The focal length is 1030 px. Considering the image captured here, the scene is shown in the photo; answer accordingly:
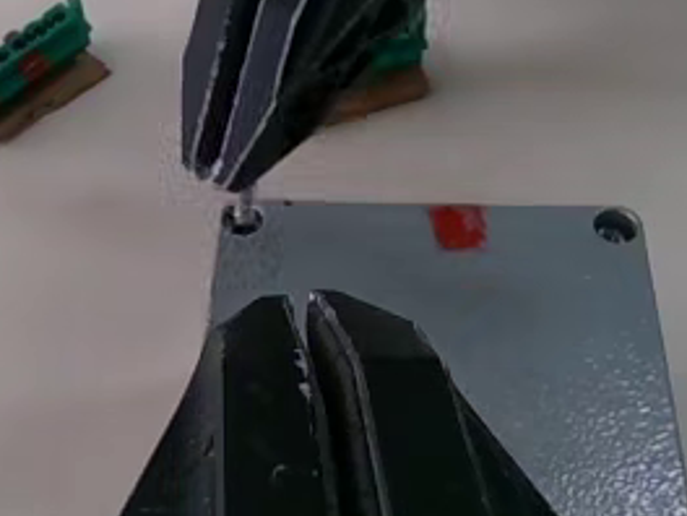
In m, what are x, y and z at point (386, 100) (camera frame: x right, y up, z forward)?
(0.011, 0.043, 0.280)

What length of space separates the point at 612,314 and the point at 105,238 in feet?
0.428

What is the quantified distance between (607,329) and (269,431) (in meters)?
0.117

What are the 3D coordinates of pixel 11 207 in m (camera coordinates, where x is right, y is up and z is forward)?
(-0.088, 0.013, 0.261)

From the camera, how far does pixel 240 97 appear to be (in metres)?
0.154

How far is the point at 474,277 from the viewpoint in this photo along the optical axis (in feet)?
0.594

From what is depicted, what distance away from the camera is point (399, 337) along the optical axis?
8.4 centimetres

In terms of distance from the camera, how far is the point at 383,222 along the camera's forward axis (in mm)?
185

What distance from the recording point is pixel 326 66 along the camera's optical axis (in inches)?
6.12

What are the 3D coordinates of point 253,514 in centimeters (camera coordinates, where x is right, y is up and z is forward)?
(-0.6, -1.6, 6.5)

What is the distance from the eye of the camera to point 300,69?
15.1 centimetres

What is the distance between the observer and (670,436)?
6.56 inches

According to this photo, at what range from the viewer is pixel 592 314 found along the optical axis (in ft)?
0.588

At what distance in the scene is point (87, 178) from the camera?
0.266 meters
